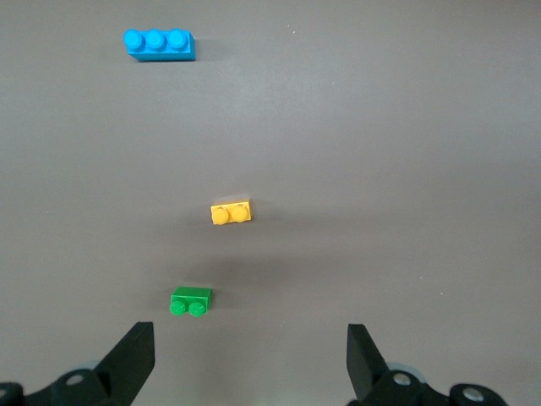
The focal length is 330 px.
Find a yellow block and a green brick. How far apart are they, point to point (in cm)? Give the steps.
Yellow block: pixel (235, 211), depth ≈ 52.9 cm
Green brick: pixel (192, 300), depth ≈ 56.0 cm
Difference in the image plane ≈ 17.1 cm
Depth difference = 56.0 - 52.9 = 3.1 cm
Distance = √(difference in the image plane² + depth difference²) = √(17.1² + 3.1²) = 17.4 cm
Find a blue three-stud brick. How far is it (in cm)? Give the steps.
Location: (155, 44)
Opposite edges: (125, 45), (194, 45)
Size in the image = 194 - 125 = 69 px
Physical size ≈ 9.9 cm
Depth = focal length · physical size / size in the image = 330 · 9.9 / 69 = 47.3 cm
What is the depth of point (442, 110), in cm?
55.3
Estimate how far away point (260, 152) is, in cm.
55.7
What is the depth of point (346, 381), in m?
0.641
